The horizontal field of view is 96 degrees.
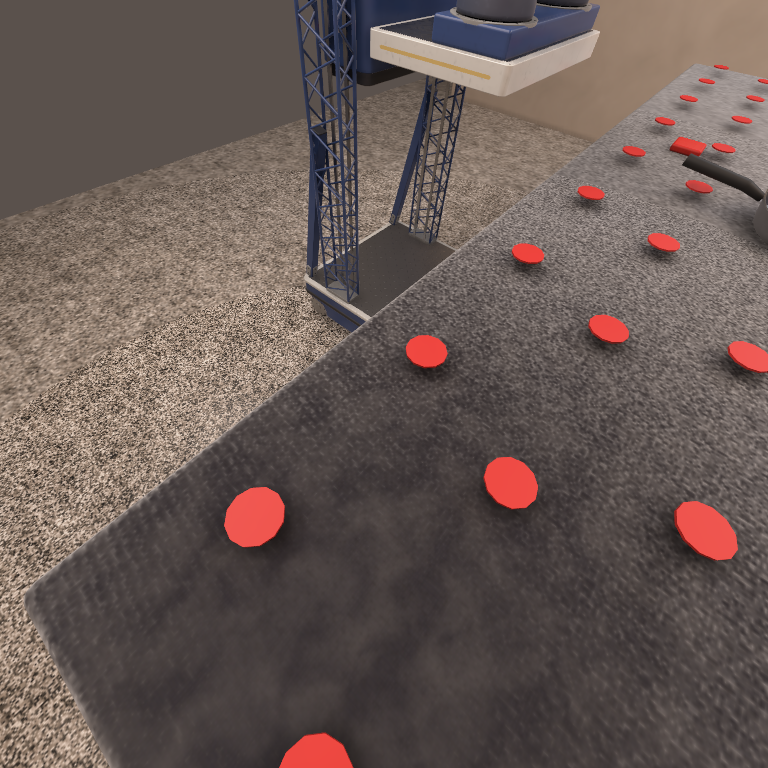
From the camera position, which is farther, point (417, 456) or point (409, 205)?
point (409, 205)

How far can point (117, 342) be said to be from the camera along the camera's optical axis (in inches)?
53.38

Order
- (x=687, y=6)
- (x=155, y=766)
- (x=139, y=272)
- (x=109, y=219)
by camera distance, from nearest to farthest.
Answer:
1. (x=155, y=766)
2. (x=139, y=272)
3. (x=109, y=219)
4. (x=687, y=6)

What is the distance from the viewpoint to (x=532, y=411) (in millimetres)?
410

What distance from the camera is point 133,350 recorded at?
4.386 ft

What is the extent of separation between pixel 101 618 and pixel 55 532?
0.995 metres

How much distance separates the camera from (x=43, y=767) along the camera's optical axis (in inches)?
27.90

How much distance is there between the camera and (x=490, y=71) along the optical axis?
2.031 ft

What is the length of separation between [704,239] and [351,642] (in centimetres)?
87.4

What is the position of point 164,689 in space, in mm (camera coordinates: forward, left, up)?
(255, 162, -226)

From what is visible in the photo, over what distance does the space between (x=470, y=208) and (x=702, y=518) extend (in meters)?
2.124

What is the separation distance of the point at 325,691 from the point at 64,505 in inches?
45.72

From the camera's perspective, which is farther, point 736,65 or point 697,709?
point 736,65

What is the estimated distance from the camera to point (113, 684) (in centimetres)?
25.5

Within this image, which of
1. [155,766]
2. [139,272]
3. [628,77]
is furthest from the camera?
[628,77]

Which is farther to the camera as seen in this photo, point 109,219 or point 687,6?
point 687,6

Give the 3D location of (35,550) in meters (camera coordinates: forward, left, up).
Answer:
(0.932, 0.943, -0.450)

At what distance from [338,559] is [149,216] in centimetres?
224.8

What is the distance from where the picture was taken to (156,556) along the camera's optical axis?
0.997ft

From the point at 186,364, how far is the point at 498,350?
1241 mm

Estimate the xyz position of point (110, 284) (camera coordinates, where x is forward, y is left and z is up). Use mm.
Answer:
(1543, 1225, 446)

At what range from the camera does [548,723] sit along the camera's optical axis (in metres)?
0.254

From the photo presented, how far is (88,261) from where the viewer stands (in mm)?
1626
